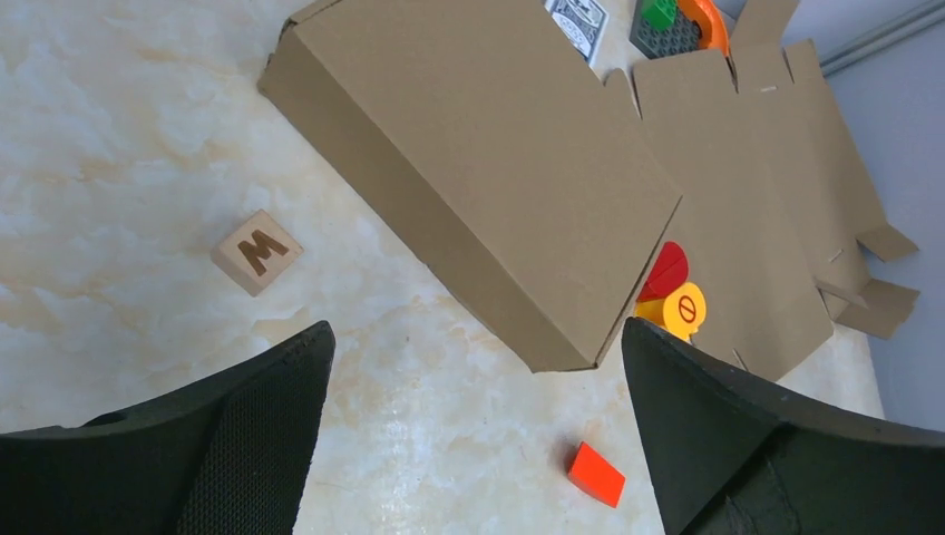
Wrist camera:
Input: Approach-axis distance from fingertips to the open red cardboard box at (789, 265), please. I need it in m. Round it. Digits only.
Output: no open red cardboard box in this image
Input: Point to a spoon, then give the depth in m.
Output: not in this picture
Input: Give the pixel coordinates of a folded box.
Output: (479, 156)
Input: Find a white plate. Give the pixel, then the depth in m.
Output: not in frame
